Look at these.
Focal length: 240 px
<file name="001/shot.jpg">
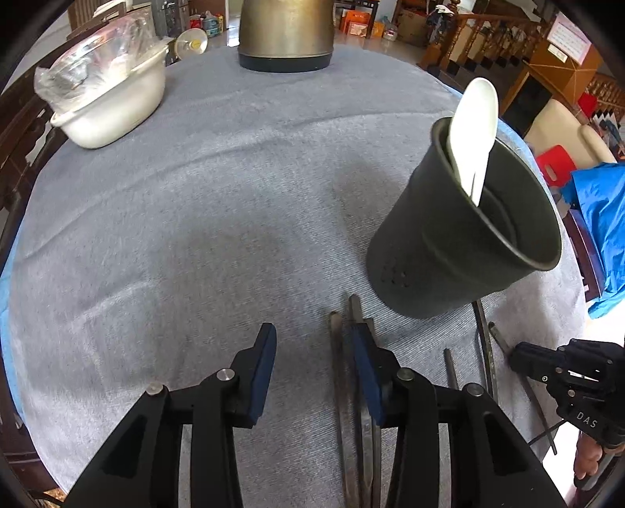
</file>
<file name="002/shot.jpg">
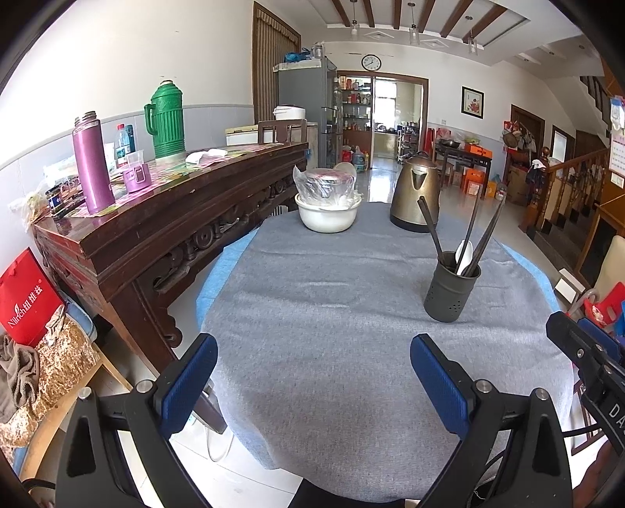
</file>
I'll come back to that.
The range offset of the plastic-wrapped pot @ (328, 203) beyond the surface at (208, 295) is 15 cm.
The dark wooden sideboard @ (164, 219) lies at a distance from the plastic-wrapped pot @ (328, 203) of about 38 cm.
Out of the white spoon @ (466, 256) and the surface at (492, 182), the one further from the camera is the surface at (492, 182).
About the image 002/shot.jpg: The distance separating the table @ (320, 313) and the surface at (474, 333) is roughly 27 cm.
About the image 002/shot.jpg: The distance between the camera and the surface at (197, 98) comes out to 135 cm.
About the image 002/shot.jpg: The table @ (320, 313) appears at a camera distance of 39 cm.
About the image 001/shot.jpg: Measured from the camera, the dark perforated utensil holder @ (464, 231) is 8 cm away.
